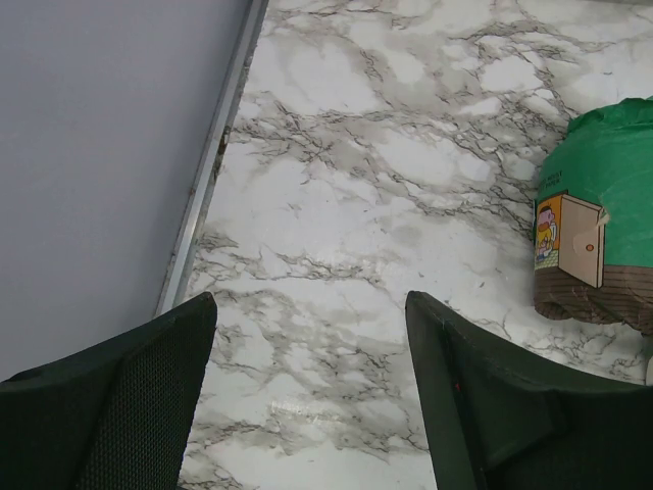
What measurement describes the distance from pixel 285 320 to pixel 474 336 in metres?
0.292

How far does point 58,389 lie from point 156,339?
3.4 cm

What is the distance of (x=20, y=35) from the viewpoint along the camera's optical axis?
0.700 ft

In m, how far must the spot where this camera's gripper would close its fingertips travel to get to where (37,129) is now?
0.208

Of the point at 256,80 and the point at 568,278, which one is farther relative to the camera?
the point at 256,80

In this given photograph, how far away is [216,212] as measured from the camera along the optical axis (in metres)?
0.400

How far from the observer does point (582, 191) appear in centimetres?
28.8

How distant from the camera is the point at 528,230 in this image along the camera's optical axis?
1.205 ft

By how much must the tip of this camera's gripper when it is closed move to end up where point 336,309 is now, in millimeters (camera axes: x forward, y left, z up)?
(224, -13, -37)

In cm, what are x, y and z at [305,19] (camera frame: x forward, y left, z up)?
(42.5, 2.6, 24.6)

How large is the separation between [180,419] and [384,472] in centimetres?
29.1

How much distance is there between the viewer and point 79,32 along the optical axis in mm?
247

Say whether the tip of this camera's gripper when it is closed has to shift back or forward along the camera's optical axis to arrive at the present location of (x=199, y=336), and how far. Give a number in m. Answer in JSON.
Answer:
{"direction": "back", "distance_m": 0.022}

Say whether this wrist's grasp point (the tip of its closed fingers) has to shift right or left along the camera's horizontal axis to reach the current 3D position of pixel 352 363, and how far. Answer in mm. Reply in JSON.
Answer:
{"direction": "right", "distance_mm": 27}

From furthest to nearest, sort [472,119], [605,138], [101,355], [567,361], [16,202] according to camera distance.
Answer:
[472,119], [567,361], [605,138], [16,202], [101,355]

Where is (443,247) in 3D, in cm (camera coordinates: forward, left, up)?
(37.2, -10.5, 0.3)

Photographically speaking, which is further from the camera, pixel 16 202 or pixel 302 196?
pixel 302 196

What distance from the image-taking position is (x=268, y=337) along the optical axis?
0.375 meters

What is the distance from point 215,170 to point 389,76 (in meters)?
0.203

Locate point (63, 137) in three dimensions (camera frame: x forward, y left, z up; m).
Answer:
(0.254, 0.171, 0.073)

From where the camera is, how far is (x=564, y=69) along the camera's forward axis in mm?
389

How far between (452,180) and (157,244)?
0.973 ft

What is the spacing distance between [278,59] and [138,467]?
416 millimetres

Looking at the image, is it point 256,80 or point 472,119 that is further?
point 256,80

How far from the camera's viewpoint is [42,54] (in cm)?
22.7

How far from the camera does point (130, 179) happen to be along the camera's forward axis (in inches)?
12.97

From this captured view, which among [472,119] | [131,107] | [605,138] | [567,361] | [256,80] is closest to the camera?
[605,138]
